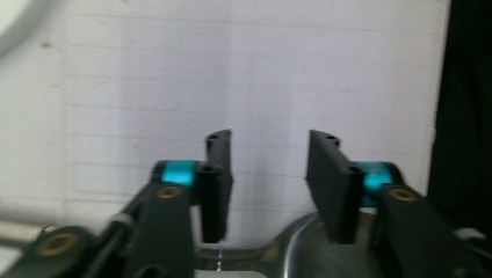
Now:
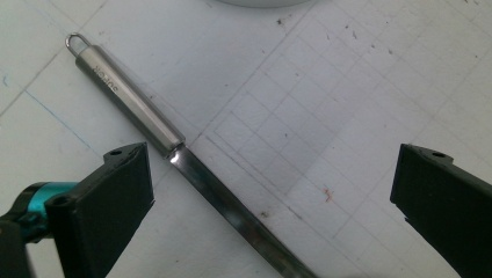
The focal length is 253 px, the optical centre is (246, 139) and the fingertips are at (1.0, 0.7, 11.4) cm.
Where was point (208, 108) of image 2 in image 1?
[51, 175]
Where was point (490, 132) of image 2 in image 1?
out of view
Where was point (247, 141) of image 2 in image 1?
[108, 177]
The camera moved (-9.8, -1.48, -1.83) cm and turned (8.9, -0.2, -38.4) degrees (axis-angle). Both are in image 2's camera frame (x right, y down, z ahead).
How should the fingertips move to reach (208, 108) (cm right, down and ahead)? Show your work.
Match in image 1: (51, 175)
Lens distortion: small
With the camera's turn undone = (51, 175) rotated by (-8.9, 0.2, 38.4) degrees = (61, 83)
Disparity in x = 61 - 208 = -147 px
Pixels from centre = 61 - 246 = -185 px
Depth = (focal length · move right - pixels from centre · move ahead) / disparity = (253 · (-9.8) - (-185) · (-1.83)) / (-147) = (-2479.4 - 338.55) / (-147) = -2817.95 / (-147) = 19.2 cm
Right of the camera = (x - centre x) · depth / focal length = (208 - 246) · 19.2 / 253 = -2.9 cm
Down from the camera = (y - centre y) · depth / focal length = (108 - 139) · 19.2 / 253 = -2.4 cm
From the fingertips = (right, down, depth) - fingertips = (-2.9, -2.4, 19.2) - (1.0, 0.7, 11.4) = (-3.9, -3.1, 7.8) cm
Would the fingertips close on that exact spot? no
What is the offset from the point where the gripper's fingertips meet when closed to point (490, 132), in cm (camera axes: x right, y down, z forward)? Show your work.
Match in image 1: out of view, so can't triangulate
Estimated depth ≈ 18.8 cm
Right of the camera ≈ 18.3 cm
Down from the camera ≈ -0.5 cm
From the fingertips = (right, down, depth) - fingertips = (18.3, -0.5, 18.8) - (1.0, 0.7, 11.4) = (17.3, -1.2, 7.4) cm
Would the fingertips close on that exact spot? no
